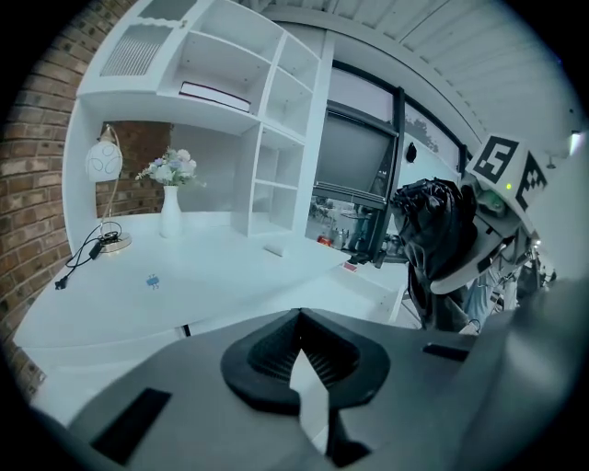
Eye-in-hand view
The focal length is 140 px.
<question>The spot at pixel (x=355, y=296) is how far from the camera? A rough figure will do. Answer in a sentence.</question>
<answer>The distance from the camera to the spot at pixel (x=355, y=296) comes out to 50 cm.</answer>
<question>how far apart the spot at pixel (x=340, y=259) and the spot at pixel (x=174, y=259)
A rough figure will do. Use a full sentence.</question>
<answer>In the real scene, the spot at pixel (x=340, y=259) and the spot at pixel (x=174, y=259) are separated by 55 cm, point to point.</answer>
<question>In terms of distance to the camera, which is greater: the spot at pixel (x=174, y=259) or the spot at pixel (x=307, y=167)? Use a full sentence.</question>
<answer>Between the spot at pixel (x=174, y=259) and the spot at pixel (x=307, y=167), the object deeper in the scene is the spot at pixel (x=307, y=167).</answer>
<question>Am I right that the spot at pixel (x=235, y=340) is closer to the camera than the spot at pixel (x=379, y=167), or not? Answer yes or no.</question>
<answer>Yes</answer>
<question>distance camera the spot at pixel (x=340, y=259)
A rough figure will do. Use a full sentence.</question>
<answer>Along the camera's viewing axis, the spot at pixel (x=340, y=259) is 52 cm out.</answer>
